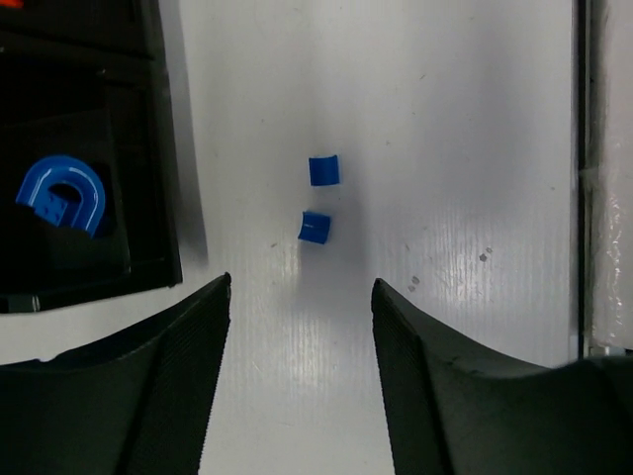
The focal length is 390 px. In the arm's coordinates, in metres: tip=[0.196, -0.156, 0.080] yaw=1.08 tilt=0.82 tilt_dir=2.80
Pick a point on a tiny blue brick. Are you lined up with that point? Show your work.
Tiny blue brick: pixel (323, 168)
Going straight down, the gripper lands at: (327, 260)
Error right in the picture ≈ -0.002 m
Error up in the picture ≈ 0.052 m
Picture right, in the arm's axes = (cos(yaw), sin(yaw)) = (cos(1.08), sin(1.08)) = (0.471, 0.882)
Picture up, in the arm's axes = (-sin(yaw), cos(yaw)) = (-0.882, 0.471)
Move = error right * picture right + error up * picture up = -0.002 * (0.471, 0.882) + 0.052 * (-0.882, 0.471) = (-0.047, 0.023) m
Goal = tip + move = (0.196, -0.156) + (-0.047, 0.023) = (0.149, -0.133) m
Length of the move = sqrt((-0.047)^2 + 0.023^2) = 0.052 m
Lined up (within 0.02 m)? 0.052 >= 0.02, so no
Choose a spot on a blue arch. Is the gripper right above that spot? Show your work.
Blue arch: pixel (53, 170)
Going straight down, the gripper lands at: (327, 260)
Error right in the picture ≈ -0.159 m
Error up in the picture ≈ 0.051 m
Picture right, in the arm's axes = (cos(yaw), sin(yaw)) = (cos(1.08), sin(1.08)) = (0.471, 0.882)
Picture up, in the arm's axes = (-sin(yaw), cos(yaw)) = (-0.882, 0.471)
Move = error right * picture right + error up * picture up = -0.159 * (0.471, 0.882) + 0.051 * (-0.882, 0.471) = (-0.120, -0.116) m
Goal = tip + move = (0.196, -0.156) + (-0.120, -0.116) = (0.076, -0.272) m
Length of the move = sqrt((-0.120)^2 + (-0.116)^2) = 0.167 m
Lined up (within 0.02 m)? 0.167 >= 0.02, so no
